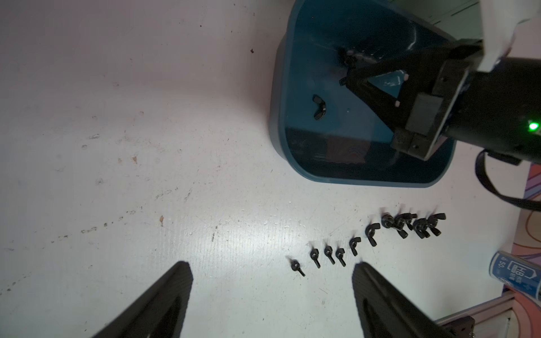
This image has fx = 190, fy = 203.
The z-distance from the camera to the white table at (117, 117) is 17.2 centimeters.
The surface at (244, 190) appears at a camera distance of 22.1 centimeters.
The white table at (117, 117) and the surface at (251, 55) sit about 14.1 centimeters from each other.
Seen from the camera, the surface at (248, 145) lies at a depth of 21.5 centimeters.
The difference in camera distance, the surface at (420, 120) minus the surface at (135, 306), is 8.1 centimeters.
